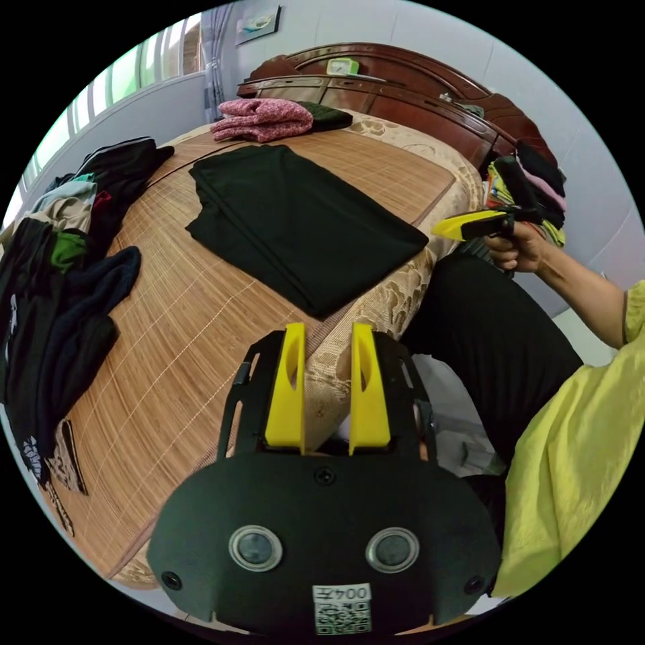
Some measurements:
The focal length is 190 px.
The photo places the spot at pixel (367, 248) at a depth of 31.4 cm.
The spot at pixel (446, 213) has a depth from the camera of 43.8 cm.
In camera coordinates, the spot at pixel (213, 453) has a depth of 18.3 cm.
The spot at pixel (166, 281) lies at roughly 27.4 cm from the camera.
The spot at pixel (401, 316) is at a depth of 32.0 cm.
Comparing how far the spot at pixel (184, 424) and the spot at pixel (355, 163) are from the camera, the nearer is the spot at pixel (184, 424).
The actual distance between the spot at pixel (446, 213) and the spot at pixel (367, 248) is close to 37.7 cm.
